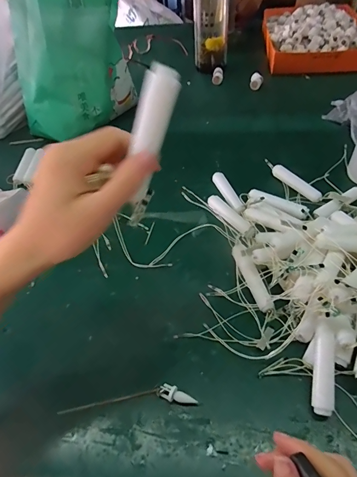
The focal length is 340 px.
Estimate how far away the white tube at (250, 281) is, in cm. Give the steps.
Endpoints: (235, 244), (269, 310)
Actual size ≈ 9.1 cm
Size in pixels = √((269 − 235)² + (310 − 244)²) = 74 px
Depth = focal length × actual size / size in pixels = 340 × 9.1 / 74 = 41.8 cm
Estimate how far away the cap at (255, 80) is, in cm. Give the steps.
Endpoints: (255, 71), (255, 91)
Actual size ≈ 4.3 cm
Size in pixels = 91 − 71 = 20 px
Depth = focal length × actual size / size in pixels = 340 × 4.3 / 20 = 73.1 cm
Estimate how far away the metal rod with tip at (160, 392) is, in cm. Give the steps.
Endpoints: (57, 412), (198, 401)
Actual size ≈ 14.1 cm
Size in pixels = √((198 − 57)² + (412 − 401)²) = 141 px
Depth = focal length × actual size / size in pixels = 340 × 14.1 / 141 = 34.0 cm
